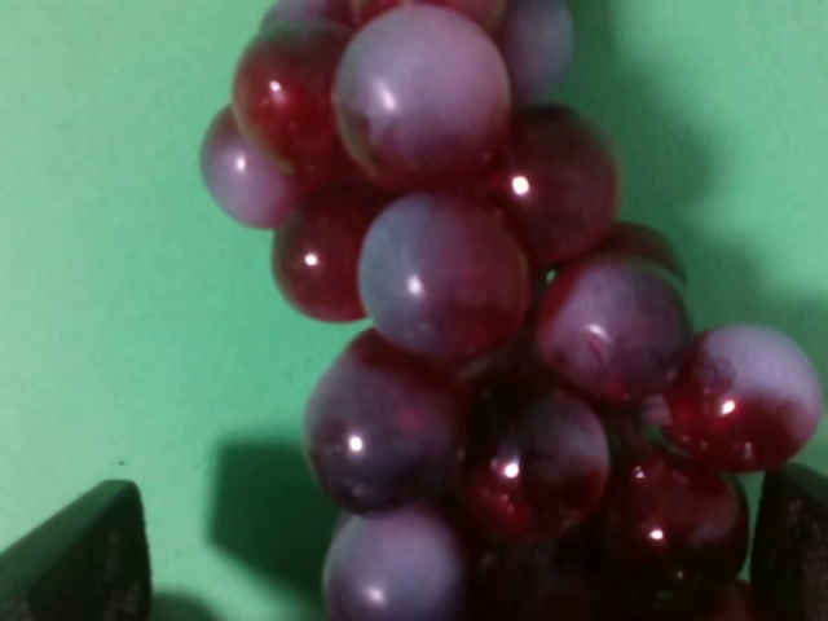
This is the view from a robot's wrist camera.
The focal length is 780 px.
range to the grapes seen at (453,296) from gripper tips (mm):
52
